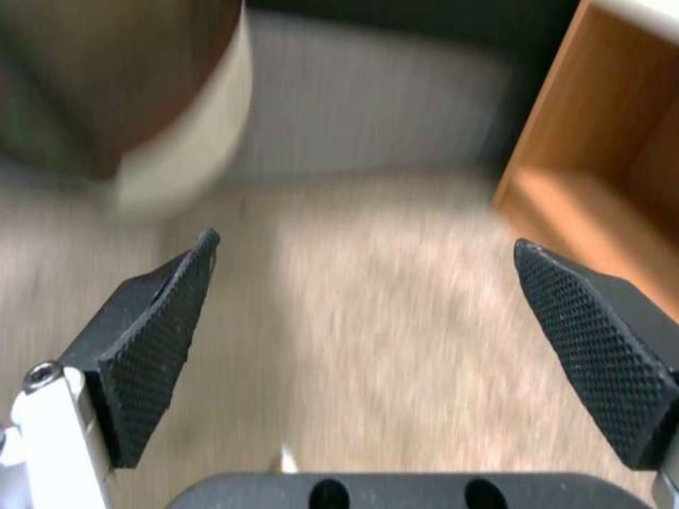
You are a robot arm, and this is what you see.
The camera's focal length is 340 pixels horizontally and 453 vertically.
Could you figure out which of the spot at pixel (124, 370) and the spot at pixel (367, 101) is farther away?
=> The spot at pixel (367, 101)
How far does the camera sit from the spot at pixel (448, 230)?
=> 52.8 cm
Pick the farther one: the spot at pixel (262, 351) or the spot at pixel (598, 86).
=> The spot at pixel (598, 86)
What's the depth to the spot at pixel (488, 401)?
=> 36.8 cm
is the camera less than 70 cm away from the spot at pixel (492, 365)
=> Yes
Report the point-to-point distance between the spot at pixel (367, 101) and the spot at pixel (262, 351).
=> 31.0 cm
